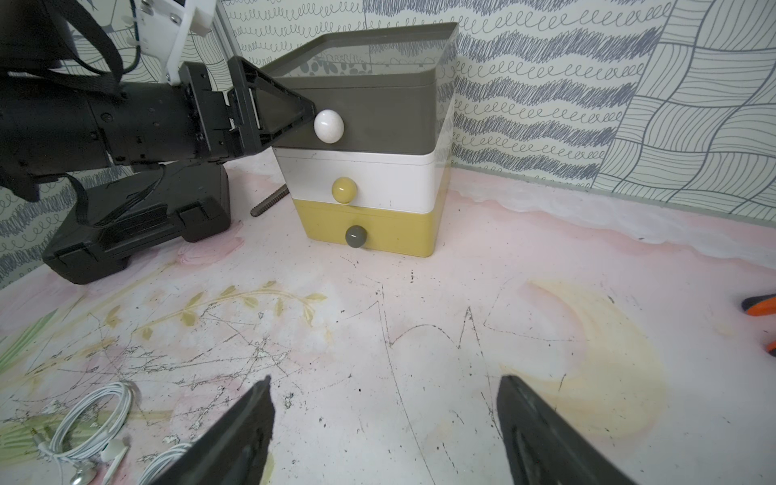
- Would a rule saying the gripper must be to the left of the round white knob, in the camera's view, be satisfied?
- no
- Is nudging the round white knob to the right in the camera frame the way to close the gap between it and the gripper?
- yes
